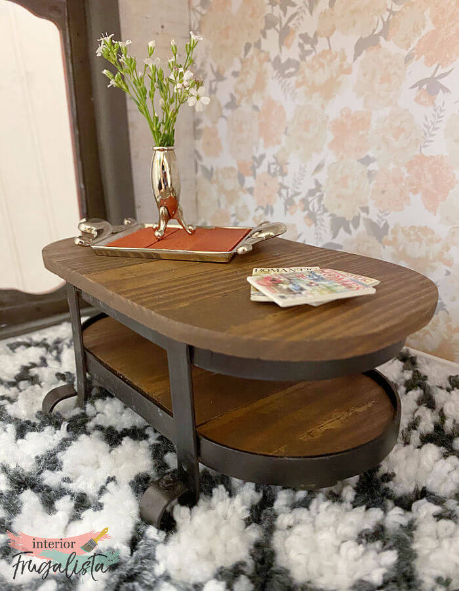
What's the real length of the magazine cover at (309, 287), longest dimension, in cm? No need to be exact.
That's around 3 centimeters.
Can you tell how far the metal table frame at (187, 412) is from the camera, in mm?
Roughly 139 millimeters.
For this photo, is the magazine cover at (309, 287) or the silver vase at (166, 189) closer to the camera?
The nearer one is the magazine cover.
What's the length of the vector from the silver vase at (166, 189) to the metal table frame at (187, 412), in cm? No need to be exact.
Roughly 7 centimeters in a straight line.
